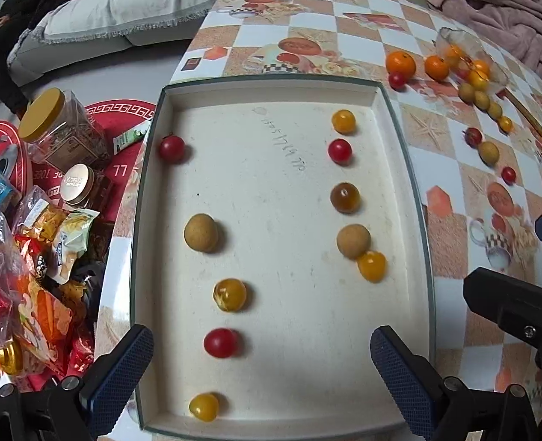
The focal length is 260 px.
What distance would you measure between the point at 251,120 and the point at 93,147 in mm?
363

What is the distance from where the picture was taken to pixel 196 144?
226mm

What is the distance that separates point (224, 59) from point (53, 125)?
29.3 cm

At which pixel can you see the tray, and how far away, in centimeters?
[156,258], 19.1 centimeters

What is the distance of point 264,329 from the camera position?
0.176 metres

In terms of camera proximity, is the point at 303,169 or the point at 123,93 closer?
the point at 303,169

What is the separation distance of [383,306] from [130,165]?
47.3 centimetres

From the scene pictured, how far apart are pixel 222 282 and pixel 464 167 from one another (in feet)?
0.880

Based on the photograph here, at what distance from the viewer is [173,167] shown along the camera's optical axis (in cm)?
21.8

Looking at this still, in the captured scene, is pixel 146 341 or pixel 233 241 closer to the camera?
pixel 146 341

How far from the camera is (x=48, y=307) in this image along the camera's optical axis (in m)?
0.245

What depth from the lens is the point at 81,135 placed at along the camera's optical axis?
1.199ft

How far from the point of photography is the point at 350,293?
7.25 inches

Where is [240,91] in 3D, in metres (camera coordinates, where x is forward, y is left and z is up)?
(0.229, 0.027, 0.123)

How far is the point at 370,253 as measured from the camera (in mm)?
180

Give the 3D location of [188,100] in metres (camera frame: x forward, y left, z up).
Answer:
(0.232, 0.079, 0.120)

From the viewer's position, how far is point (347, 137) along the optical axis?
22.8 centimetres

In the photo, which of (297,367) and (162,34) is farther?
(162,34)
